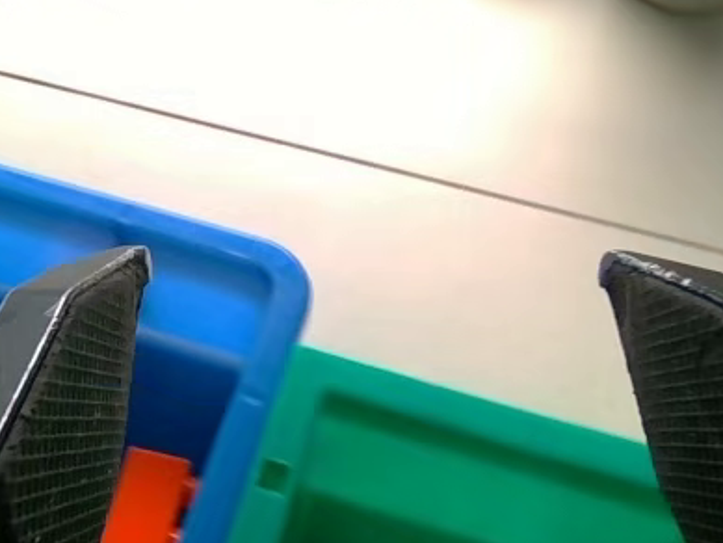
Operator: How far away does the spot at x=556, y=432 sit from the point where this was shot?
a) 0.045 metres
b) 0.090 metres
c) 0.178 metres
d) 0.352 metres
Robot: c) 0.178 metres
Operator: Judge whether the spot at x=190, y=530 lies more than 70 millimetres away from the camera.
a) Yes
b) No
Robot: a) Yes
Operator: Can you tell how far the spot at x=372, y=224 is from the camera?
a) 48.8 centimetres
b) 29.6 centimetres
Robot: b) 29.6 centimetres
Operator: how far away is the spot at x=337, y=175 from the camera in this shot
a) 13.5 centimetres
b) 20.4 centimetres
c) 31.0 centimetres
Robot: c) 31.0 centimetres
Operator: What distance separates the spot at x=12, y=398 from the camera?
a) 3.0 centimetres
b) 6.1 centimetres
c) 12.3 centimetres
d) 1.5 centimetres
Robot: b) 6.1 centimetres
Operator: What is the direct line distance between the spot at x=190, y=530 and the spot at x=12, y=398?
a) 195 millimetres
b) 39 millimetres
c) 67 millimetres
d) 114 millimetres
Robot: d) 114 millimetres
